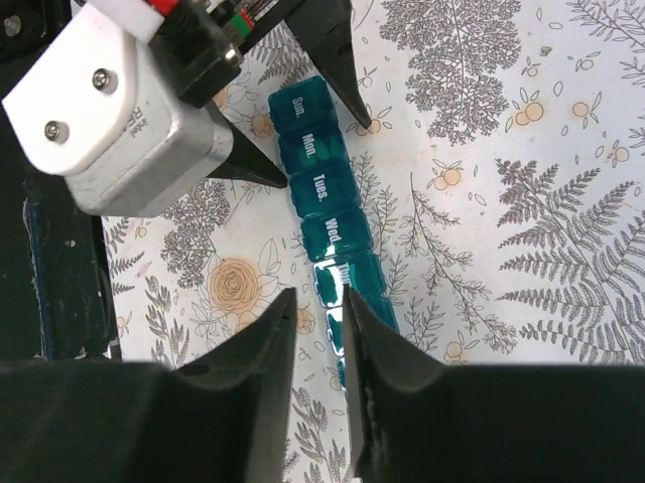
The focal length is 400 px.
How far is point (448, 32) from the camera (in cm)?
24.9
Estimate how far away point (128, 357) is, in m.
0.30
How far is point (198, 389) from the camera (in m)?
0.05
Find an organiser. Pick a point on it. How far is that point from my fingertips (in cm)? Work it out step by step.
Where the fingertips would meet: pixel (319, 296), depth ~ 14.9 cm
Organiser: pixel (337, 236), depth ~ 23.7 cm
Ahead = object depth - fingertip depth = 23.7 - 14.9 = 8.8 cm
Right of the fingertips ~ 1.0 cm
Down from the fingertips ~ -2.4 cm
Total distance = sqrt(ahead**2 + right**2 + down**2) = sqrt(8.8**2 + 1.0**2 + (-2.4)**2) = 9.2 cm
